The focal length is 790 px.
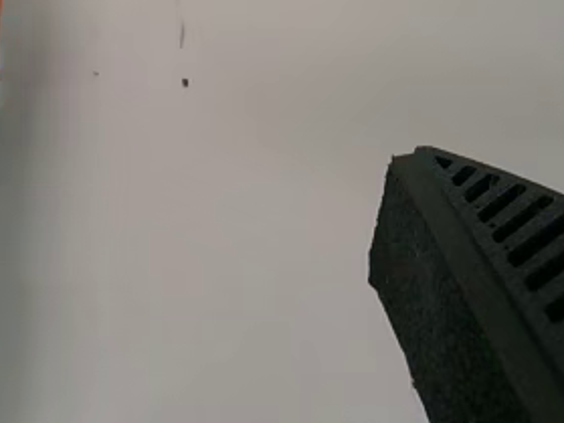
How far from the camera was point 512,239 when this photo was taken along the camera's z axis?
9.8cm

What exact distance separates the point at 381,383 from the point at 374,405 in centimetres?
1.2

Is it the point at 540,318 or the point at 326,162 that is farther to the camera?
the point at 326,162

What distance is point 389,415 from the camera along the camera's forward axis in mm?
446

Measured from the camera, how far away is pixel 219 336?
0.443 metres

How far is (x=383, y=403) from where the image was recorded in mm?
447

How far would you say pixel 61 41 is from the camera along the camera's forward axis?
48.6cm

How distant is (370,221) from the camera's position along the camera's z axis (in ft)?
1.578

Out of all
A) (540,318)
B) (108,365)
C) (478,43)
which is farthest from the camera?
(478,43)

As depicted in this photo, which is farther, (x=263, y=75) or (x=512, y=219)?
(x=263, y=75)

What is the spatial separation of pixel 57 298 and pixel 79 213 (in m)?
0.051

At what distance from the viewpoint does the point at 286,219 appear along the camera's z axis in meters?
0.472

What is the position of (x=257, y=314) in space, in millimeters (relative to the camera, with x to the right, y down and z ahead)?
(-15, 56, 451)

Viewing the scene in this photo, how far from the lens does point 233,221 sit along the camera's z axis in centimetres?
46.6

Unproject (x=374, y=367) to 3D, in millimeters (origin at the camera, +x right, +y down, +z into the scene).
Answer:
(48, 82, 453)

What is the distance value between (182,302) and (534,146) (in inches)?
9.39

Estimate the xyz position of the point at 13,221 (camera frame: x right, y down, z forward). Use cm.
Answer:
(-15.5, 0.7, 44.4)

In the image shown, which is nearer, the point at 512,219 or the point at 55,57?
the point at 512,219

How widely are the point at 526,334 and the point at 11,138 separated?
42.0 cm

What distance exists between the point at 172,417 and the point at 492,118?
0.267 meters

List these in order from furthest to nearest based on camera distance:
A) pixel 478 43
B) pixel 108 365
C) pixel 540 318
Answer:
pixel 478 43
pixel 108 365
pixel 540 318

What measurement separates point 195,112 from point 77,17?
102 mm

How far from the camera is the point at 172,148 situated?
1.558 ft
